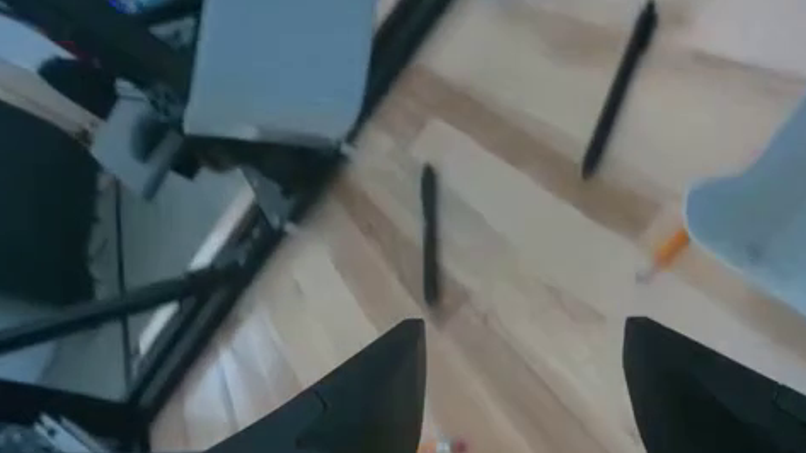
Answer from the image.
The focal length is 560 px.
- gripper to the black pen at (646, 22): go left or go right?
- Confirmed: right.
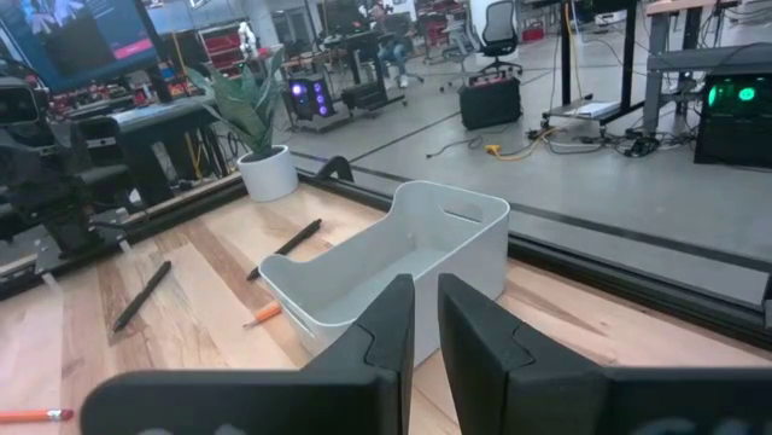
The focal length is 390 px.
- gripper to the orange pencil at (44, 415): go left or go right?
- Confirmed: left.
